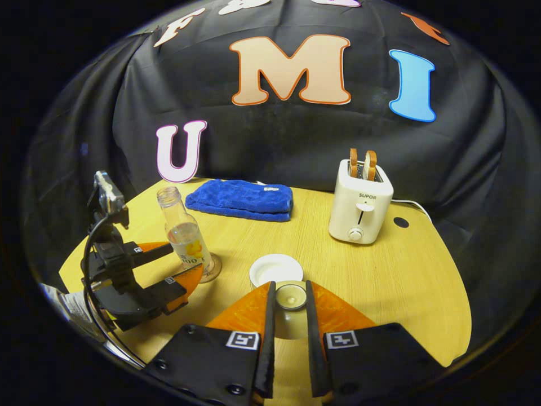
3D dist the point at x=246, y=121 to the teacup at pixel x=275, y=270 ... 55.4cm.
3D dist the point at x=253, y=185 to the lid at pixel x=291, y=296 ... 58.4cm.
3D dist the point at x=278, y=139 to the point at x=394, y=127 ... 39.9cm.
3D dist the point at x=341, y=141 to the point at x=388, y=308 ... 54.6cm.
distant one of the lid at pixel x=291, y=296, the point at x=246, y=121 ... The point at x=246, y=121.
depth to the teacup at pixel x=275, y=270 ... 29.7cm.
